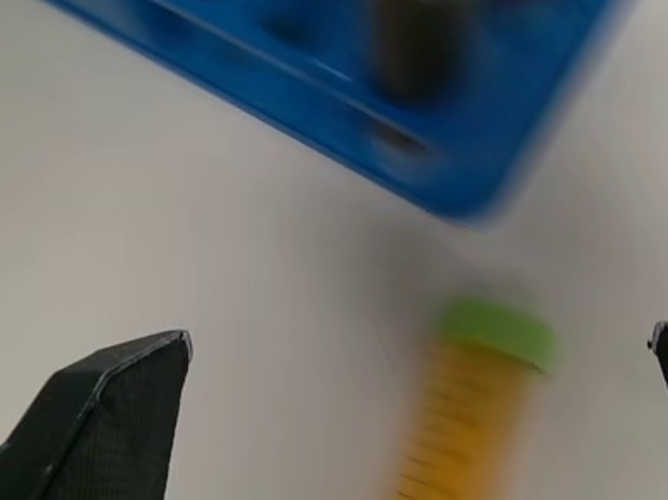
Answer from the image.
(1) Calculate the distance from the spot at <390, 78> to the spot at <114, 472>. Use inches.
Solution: 5.1 inches.
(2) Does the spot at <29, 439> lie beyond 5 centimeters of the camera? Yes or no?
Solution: Yes.
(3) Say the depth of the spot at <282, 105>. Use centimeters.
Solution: 22.7 centimeters.
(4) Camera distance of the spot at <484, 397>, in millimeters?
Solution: 174 millimeters.
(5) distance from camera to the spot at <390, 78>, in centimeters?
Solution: 17.5 centimeters.
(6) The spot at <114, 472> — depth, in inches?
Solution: 2.8 inches.
